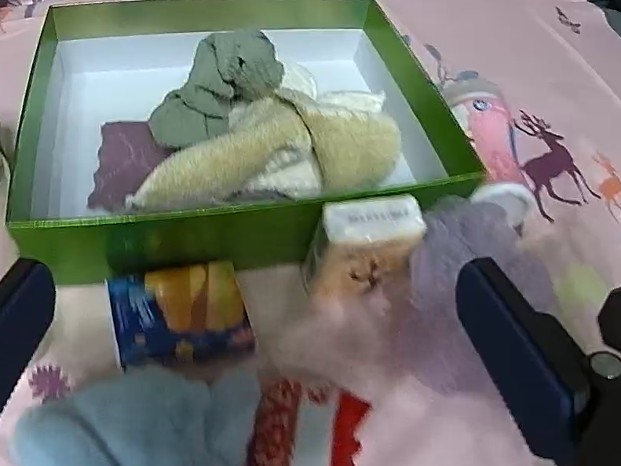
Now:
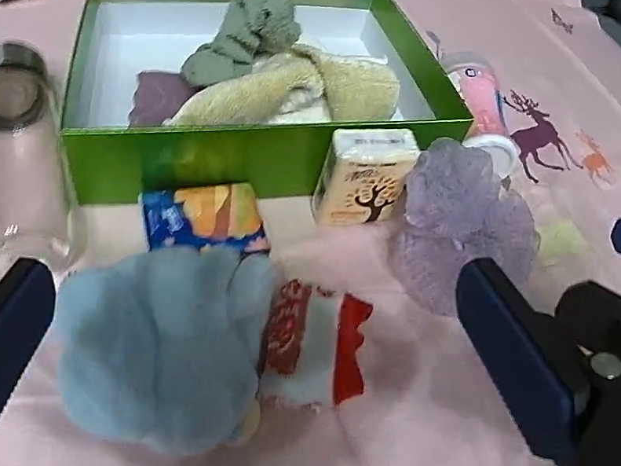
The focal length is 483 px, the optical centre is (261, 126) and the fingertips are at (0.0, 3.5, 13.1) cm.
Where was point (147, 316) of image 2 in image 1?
[119, 452]
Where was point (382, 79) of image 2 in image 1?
[380, 131]
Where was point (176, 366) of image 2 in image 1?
out of view
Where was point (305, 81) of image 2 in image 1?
[290, 141]
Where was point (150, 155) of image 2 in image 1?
[114, 239]
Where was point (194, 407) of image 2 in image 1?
out of view
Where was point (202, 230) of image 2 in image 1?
[178, 324]
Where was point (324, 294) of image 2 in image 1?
[316, 399]
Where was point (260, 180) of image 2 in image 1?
[241, 254]
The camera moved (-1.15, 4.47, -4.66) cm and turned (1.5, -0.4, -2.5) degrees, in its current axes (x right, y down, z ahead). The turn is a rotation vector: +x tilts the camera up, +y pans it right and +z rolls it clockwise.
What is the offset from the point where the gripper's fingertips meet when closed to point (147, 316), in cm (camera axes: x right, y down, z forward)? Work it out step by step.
Same point in image 1: (119, 452)
Lens distortion: too large to triangulate
Estimated depth ≈ 18.4 cm
Right of the camera ≈ -4.7 cm
Down from the camera ≈ 7.8 cm
Offset = (right, down, depth) − fingertips = (-4.7, 7.8, 18.4) − (0.0, 3.5, 13.1) = (-4.7, 4.3, 5.3) cm
Between the fingers? no
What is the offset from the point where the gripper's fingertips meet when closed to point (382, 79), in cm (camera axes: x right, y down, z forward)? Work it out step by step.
Same point in image 1: (380, 131)
Lens distortion: small
Without the rotation = (380, 131) rotated by (-1.5, 0.4, 2.5) degrees = (383, 149)
Disparity in y = 149 − 79 = 70 px
Pixels from centre = 149 − 126 = 23 px
Depth = (focal length × move down − pixels from centre × move ahead) / disparity = (483 × 4.47 − 23 × (-4.66)) / 70 = (2159.01 − (-107.18)) / 70 = 2266.19 / 70 = 32.4 cm
Right of the camera ≈ 8.4 cm
Down from the camera ≈ -3.2 cm
Offset = (right, down, depth) − fingertips = (8.4, -3.2, 32.4) − (0.0, 3.5, 13.1) = (8.4, -6.7, 19.3) cm
Between the fingers? no
